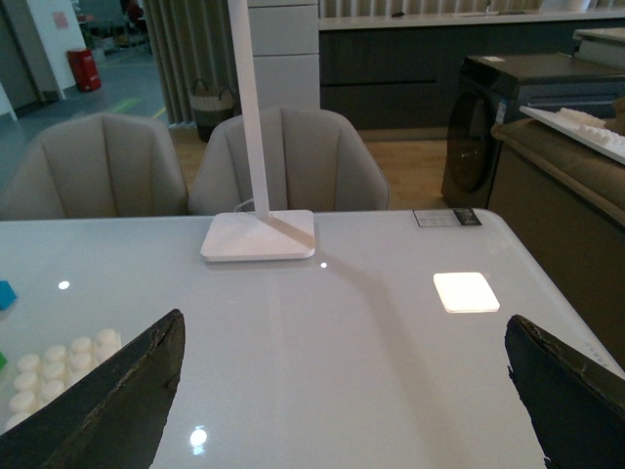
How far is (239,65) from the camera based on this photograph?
669 mm

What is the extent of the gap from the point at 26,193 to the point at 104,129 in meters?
0.252

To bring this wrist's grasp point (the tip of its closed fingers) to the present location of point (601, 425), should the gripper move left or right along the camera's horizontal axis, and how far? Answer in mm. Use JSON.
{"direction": "right", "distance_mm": 45}

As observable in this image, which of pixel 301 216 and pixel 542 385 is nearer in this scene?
pixel 542 385

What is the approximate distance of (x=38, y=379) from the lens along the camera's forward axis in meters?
0.496

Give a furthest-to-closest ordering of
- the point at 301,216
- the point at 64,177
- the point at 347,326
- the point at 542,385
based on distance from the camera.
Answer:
the point at 64,177, the point at 301,216, the point at 347,326, the point at 542,385

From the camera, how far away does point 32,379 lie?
1.616 feet

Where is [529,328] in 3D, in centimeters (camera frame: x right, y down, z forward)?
(5.1, 2.1, 9.2)

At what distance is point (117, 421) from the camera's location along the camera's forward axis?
0.232 ft

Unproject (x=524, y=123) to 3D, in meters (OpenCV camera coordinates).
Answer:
(0.920, -0.501, 1.673)

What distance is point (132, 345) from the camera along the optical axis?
0.272 ft

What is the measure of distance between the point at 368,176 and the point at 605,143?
87.9cm

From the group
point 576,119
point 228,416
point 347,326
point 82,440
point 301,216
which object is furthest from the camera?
point 576,119

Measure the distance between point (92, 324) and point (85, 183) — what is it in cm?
58.3

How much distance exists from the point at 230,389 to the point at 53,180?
2.791 feet

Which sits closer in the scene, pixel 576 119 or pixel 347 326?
pixel 347 326

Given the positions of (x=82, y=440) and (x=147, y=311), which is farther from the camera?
(x=147, y=311)

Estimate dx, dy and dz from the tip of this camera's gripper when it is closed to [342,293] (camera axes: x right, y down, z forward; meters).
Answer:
(0.043, 0.072, 0.576)

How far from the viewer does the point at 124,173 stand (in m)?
1.041

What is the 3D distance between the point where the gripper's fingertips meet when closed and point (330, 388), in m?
0.451

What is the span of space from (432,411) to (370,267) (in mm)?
310

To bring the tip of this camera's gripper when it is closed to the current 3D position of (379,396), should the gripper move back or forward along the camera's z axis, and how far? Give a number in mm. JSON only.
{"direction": "forward", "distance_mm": 402}

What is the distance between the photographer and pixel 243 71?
2.213 feet

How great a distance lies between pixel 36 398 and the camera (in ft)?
1.546

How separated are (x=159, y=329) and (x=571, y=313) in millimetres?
709

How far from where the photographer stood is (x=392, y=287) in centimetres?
68.7

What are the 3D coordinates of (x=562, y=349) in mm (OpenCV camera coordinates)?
(54, 24, 84)
